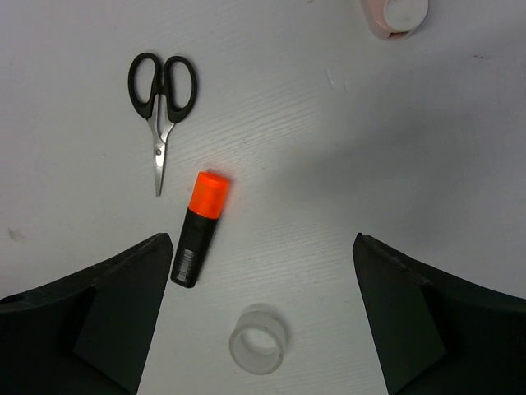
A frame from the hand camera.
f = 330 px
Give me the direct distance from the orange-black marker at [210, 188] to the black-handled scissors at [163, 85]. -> Roughly 9.1 cm in a straight line.
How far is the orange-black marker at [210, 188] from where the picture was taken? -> Around 25.7 cm.
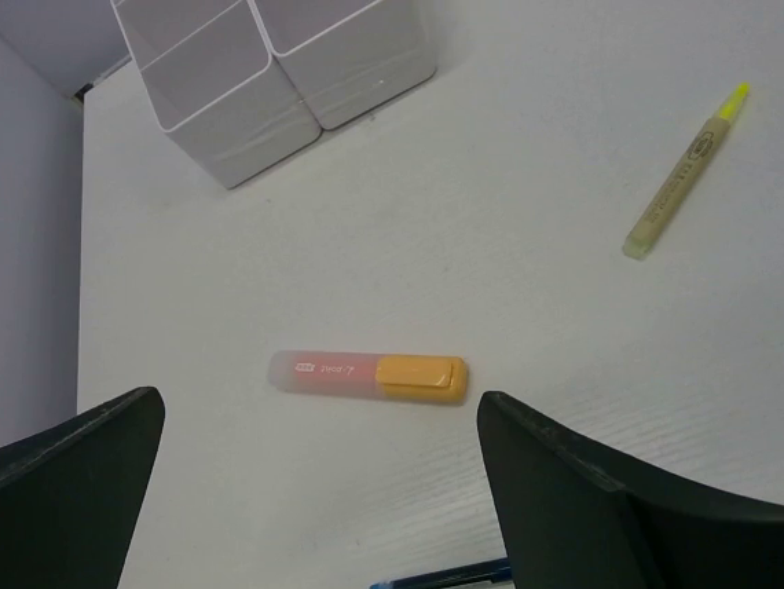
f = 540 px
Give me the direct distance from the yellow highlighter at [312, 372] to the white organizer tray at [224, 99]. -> Roughly 18.8 cm in a straight line.
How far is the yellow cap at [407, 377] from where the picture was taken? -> Around 26.9 cm.
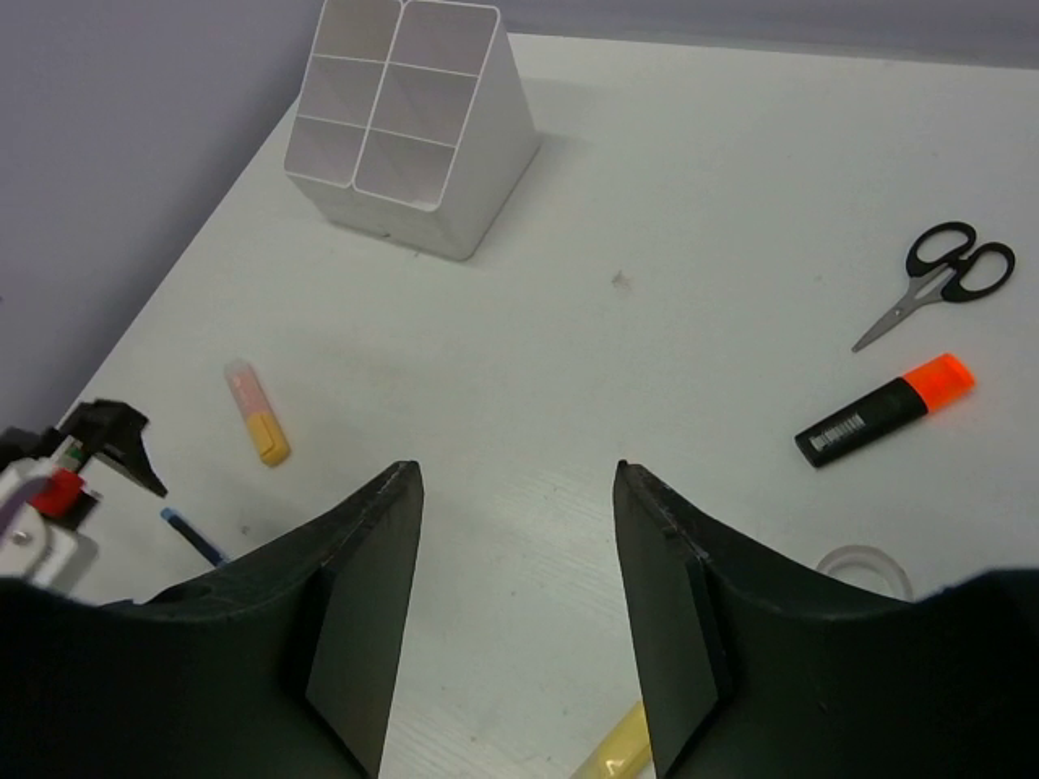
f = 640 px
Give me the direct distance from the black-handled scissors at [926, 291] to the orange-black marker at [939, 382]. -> Roughly 7.5 cm in a straight line.
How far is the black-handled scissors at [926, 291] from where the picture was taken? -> Around 41.9 cm.
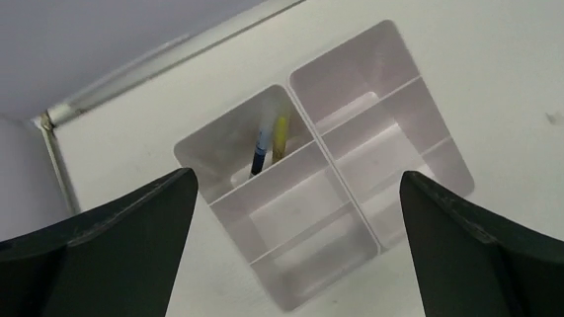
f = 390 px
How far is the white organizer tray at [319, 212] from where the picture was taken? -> Around 38.2 cm.
